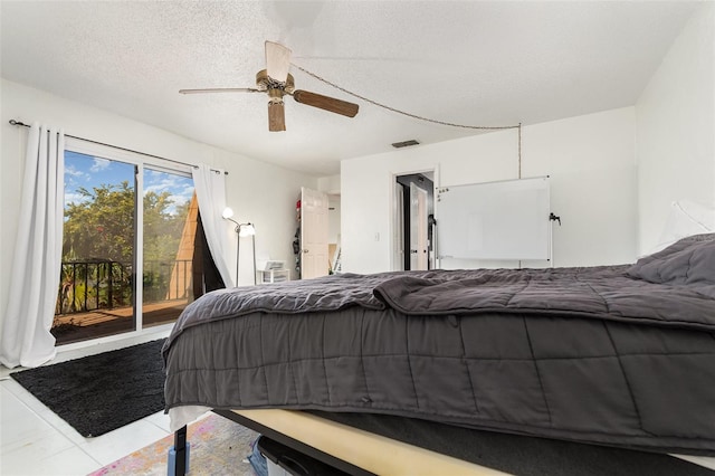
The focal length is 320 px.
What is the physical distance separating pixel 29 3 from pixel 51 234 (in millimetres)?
1911

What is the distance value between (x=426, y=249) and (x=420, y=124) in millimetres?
1997

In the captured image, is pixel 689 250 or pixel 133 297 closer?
pixel 689 250

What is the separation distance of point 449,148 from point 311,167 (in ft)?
8.02

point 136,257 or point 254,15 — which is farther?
point 136,257

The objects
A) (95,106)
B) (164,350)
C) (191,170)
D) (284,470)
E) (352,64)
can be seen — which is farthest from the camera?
(191,170)

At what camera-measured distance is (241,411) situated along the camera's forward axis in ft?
3.78

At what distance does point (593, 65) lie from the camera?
2.56 metres

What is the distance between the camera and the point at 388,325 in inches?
35.7

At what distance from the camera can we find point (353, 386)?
36.2 inches

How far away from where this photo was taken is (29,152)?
2881 millimetres

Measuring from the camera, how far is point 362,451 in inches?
36.6

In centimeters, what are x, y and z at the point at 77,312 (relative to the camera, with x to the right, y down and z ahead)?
(-302, 80, 343)

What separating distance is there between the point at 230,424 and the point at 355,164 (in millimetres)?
4018

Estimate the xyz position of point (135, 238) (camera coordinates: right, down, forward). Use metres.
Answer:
(-2.56, 0.01, 3.68)

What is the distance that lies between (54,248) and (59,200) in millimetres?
469

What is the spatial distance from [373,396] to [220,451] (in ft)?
3.94

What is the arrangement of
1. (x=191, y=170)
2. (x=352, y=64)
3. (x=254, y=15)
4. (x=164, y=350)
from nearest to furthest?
(x=164, y=350) → (x=254, y=15) → (x=352, y=64) → (x=191, y=170)

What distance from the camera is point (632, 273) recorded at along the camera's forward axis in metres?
1.47

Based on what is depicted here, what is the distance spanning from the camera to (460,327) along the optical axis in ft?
2.65

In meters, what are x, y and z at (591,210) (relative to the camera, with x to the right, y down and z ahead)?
(2.56, -0.30, 3.49)

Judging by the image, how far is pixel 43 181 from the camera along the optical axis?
9.61 ft

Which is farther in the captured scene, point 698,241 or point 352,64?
point 352,64
